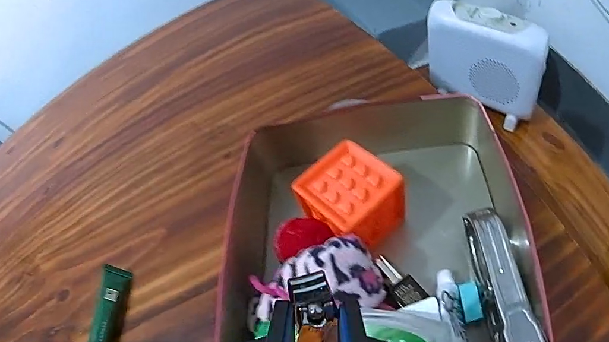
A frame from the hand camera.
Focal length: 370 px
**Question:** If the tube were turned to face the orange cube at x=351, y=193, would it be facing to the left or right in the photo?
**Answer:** right

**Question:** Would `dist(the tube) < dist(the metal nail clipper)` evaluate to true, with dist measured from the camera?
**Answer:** no

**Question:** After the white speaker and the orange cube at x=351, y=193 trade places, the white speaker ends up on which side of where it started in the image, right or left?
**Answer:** left

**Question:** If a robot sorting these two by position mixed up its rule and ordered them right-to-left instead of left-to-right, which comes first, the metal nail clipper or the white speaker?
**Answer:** the white speaker

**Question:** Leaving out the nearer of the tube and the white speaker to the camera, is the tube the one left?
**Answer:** no

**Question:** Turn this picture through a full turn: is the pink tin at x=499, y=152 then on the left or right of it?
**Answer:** right

